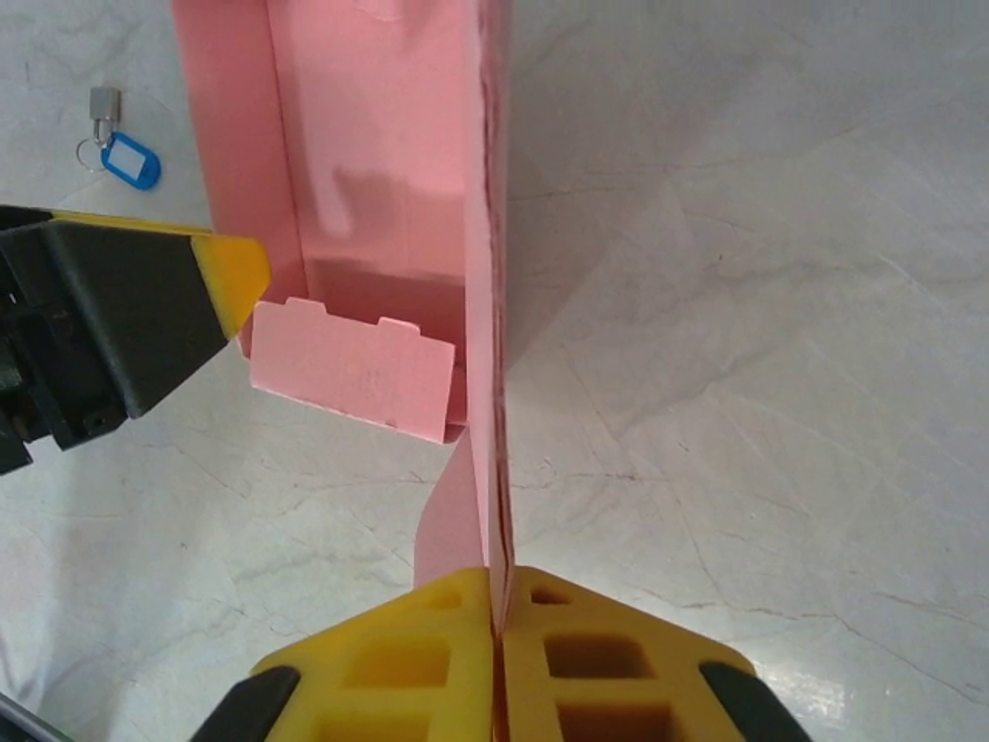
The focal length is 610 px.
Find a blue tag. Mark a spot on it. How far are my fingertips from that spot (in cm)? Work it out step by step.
Where the fingertips would meet: pixel (497, 602), depth ~ 9.3 cm
Blue tag: pixel (125, 155), depth ~ 34.0 cm
Forward = object depth - fingertip depth = 34.0 - 9.3 = 24.7 cm
Right of the fingertips ~ -20.6 cm
Down from the fingertips ~ -15.8 cm
Total distance = sqrt(forward**2 + right**2 + down**2) = sqrt(24.7**2 + (-20.6)**2 + (-15.8)**2) = 35.8 cm
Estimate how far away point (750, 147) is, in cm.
20.9
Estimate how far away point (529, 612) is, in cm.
7.4
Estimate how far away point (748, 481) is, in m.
0.219
